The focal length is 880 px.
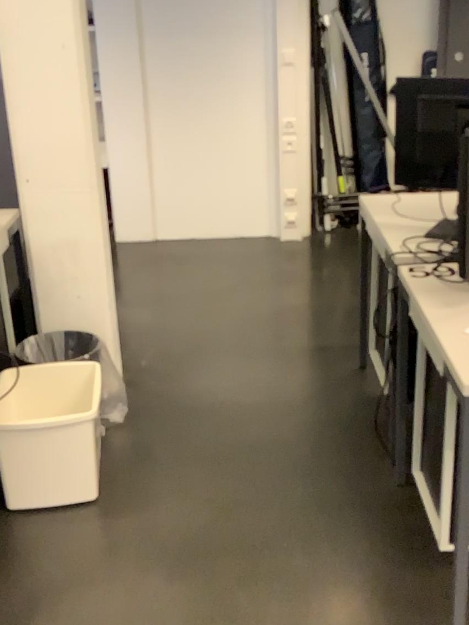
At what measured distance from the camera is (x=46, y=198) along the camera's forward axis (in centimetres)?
318

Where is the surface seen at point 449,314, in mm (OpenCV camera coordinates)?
(531, 6, 2146)

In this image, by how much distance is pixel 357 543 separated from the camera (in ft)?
8.23

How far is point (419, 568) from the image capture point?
2391 millimetres

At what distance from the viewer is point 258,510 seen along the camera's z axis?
270cm

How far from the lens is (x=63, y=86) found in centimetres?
305

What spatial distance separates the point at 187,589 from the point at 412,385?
83cm

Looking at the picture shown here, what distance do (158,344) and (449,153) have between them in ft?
5.56

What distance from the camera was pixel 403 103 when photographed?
9.39 feet

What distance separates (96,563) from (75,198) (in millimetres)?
1342

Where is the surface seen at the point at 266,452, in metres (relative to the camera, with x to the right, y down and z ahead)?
(0.11, 0.48, 3.02)

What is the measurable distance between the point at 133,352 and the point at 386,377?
1.35 m

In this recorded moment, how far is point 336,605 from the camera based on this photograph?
227 centimetres

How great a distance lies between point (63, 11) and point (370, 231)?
4.27 ft

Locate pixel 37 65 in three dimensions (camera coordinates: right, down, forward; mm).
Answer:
(-666, -839, 3016)

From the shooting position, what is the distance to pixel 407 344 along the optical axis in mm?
2574

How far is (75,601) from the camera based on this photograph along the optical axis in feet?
7.67
